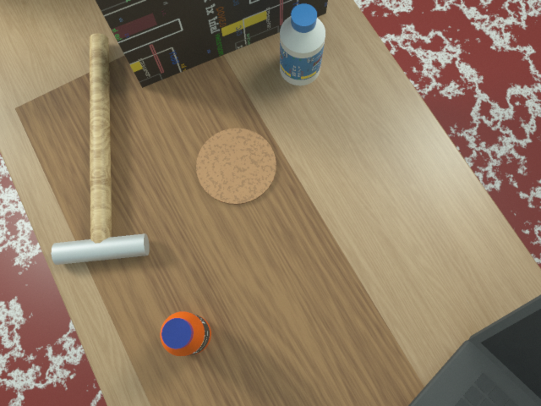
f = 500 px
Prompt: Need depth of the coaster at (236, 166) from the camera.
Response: 64.0 cm

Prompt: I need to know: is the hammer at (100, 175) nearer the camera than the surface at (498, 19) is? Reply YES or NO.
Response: YES

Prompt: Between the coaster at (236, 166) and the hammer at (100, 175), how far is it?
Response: 17.0 cm

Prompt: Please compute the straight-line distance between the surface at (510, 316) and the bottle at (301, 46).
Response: 38.1 cm

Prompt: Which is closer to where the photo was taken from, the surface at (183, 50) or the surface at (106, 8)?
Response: The surface at (106, 8)

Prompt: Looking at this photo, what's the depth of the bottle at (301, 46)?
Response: 59.3 cm

